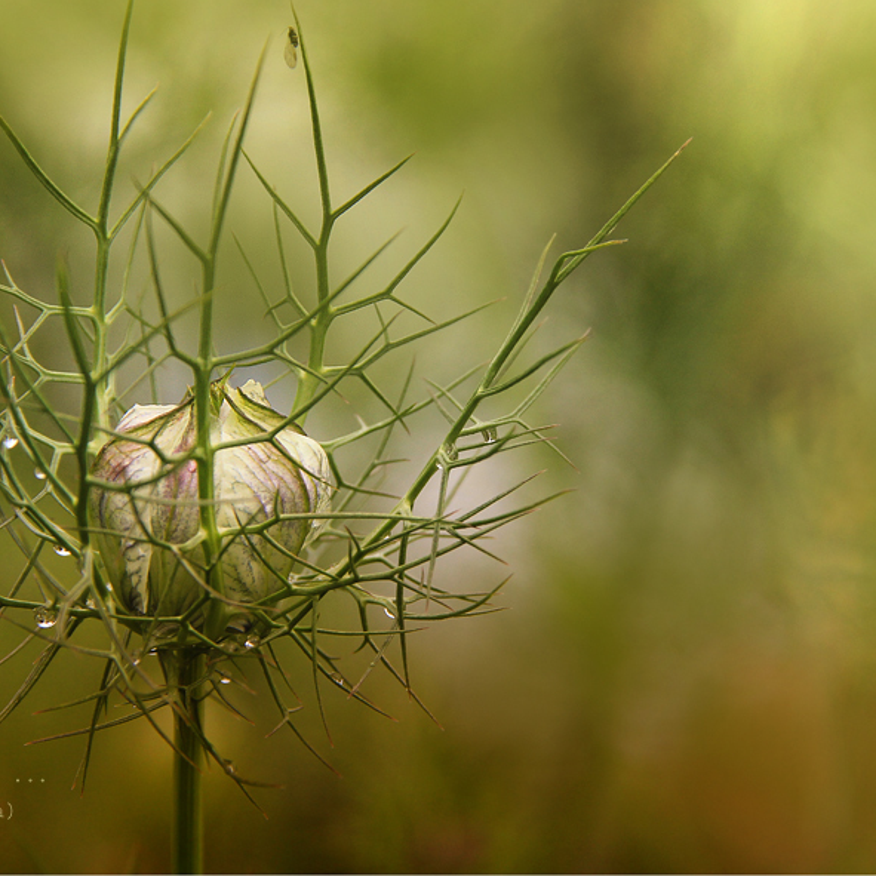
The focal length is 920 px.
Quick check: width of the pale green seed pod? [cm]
1.7 centimetres
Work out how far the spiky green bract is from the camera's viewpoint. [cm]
6.8 centimetres
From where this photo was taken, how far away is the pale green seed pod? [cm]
6.4 centimetres
